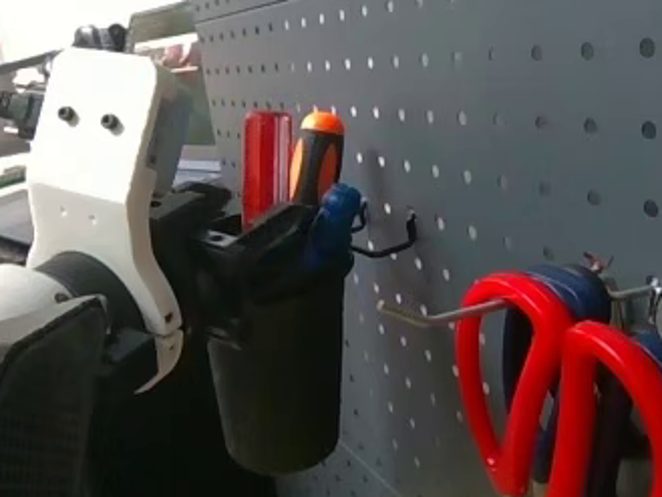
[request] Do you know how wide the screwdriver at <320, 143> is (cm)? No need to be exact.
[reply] I'd put it at 2 centimeters.
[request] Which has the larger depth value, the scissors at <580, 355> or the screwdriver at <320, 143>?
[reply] The screwdriver is farther.
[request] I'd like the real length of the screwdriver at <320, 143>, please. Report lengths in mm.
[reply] 41 millimeters or so.
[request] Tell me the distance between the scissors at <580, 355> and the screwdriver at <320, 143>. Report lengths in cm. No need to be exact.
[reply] I get 16 centimeters.
